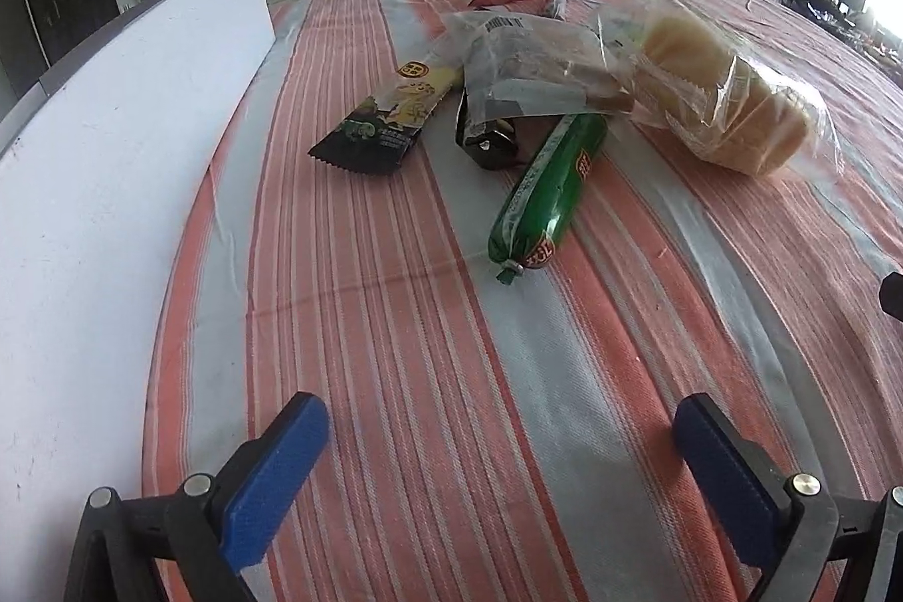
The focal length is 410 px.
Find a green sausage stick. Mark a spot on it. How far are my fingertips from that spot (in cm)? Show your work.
Where the fingertips would meet: pixel (498, 385), depth ≈ 13.1 cm
Green sausage stick: pixel (532, 222), depth ≈ 14.1 cm
Forward = object depth − fingertip depth = 14.1 − 13.1 = 1.0 cm
Right of the fingertips ≈ 1.2 cm
Down from the fingertips ≈ -5.4 cm
Total distance = √(forward² + right² + down²) = √(1.0² + 1.2² + (-5.4)²) = 5.6 cm
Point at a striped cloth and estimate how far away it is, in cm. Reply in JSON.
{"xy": [499, 515], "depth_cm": 9.9}
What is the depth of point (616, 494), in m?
0.101
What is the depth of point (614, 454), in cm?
10.8
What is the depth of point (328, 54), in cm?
27.0
